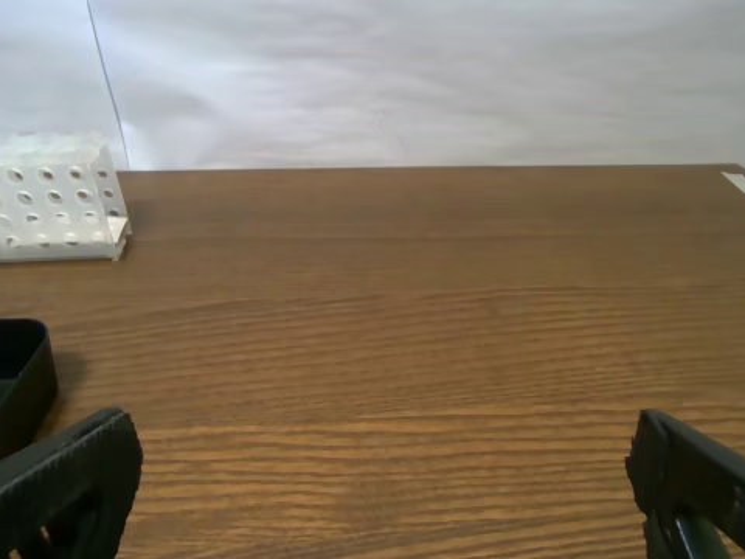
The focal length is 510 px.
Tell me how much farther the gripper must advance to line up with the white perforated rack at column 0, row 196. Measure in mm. 278
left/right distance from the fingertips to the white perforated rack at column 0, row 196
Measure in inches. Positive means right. -12.5
